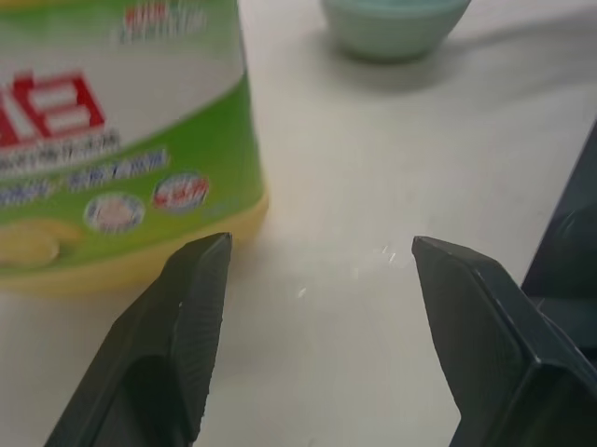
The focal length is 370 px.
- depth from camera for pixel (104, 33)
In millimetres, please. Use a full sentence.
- Seen from the camera, pixel (104, 33) lies at a depth of 93 millimetres.
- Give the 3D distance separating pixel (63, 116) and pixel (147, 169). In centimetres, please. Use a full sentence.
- The distance of pixel (63, 116) from pixel (147, 169) is about 2.9 centimetres.
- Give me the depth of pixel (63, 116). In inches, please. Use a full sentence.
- The z-distance from the camera to pixel (63, 116) is 4.1 inches.
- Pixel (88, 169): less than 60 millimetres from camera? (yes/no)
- no
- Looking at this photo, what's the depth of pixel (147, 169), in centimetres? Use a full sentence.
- In this image, the depth of pixel (147, 169) is roughly 12.6 centimetres.
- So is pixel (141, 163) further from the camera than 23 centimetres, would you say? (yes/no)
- no
